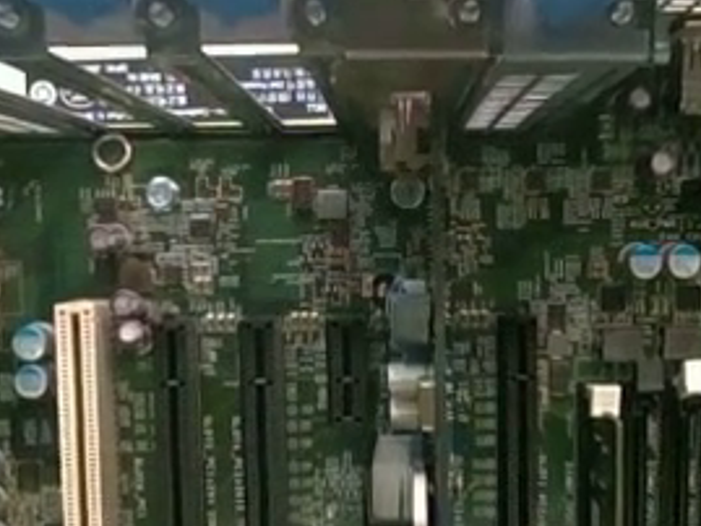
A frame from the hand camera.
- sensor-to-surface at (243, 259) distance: 0.250 m
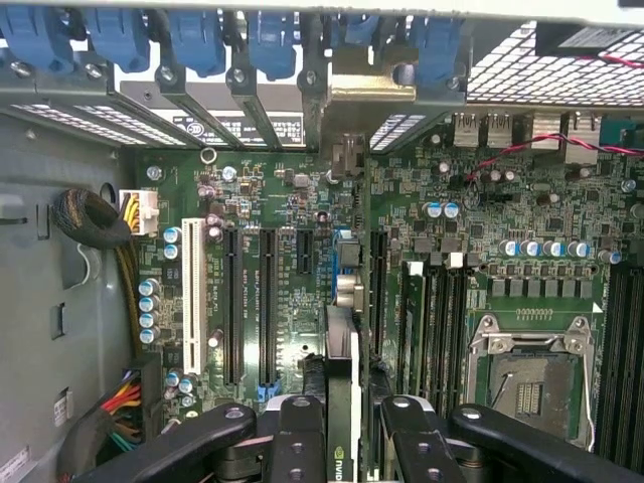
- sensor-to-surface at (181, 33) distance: 0.096 m
